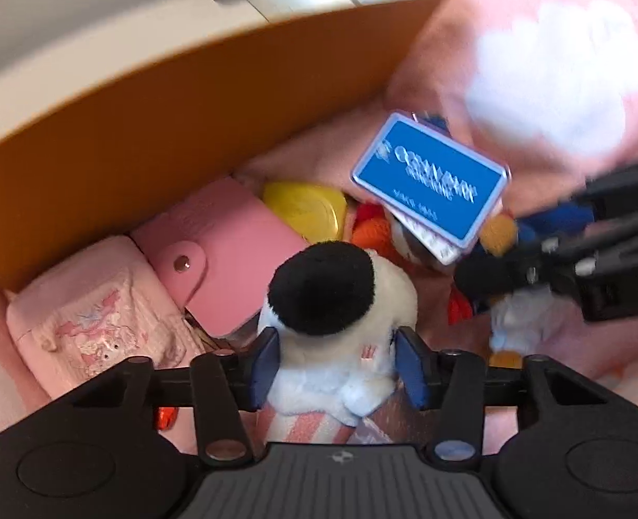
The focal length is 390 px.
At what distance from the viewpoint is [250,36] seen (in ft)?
0.456

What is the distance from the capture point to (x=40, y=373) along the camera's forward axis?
0.490ft

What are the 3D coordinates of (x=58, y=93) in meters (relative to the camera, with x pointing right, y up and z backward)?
(-0.194, 0.119, -0.219)

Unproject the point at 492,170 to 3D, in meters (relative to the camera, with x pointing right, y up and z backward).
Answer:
(0.071, 0.036, -0.145)

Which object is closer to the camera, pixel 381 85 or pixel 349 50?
pixel 349 50

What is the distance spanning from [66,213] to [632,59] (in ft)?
1.177

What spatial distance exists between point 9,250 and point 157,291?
81 mm

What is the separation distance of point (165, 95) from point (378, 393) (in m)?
0.141

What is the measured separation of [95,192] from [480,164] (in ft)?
0.554

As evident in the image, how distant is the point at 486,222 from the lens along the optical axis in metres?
0.146

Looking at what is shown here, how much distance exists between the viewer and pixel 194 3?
279mm

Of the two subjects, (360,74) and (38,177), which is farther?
(360,74)

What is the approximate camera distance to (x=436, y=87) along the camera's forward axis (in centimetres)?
24.8

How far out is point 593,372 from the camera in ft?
0.479

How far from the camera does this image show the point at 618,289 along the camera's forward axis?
8.9cm

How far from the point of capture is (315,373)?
13.6 centimetres

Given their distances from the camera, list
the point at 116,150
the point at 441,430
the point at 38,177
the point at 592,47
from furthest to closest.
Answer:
the point at 592,47
the point at 116,150
the point at 38,177
the point at 441,430
